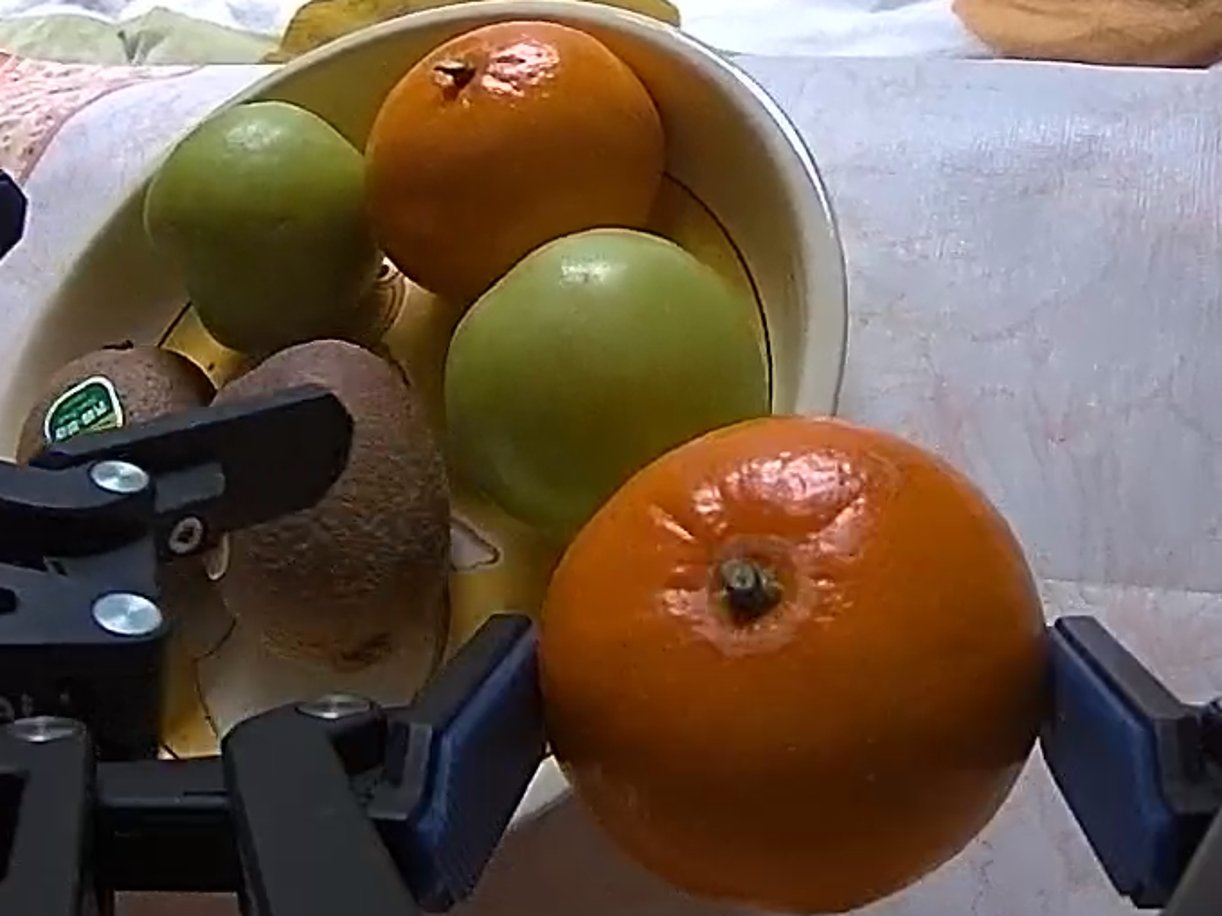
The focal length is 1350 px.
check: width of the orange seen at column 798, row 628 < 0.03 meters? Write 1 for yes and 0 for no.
0

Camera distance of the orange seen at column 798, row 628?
12.0 centimeters

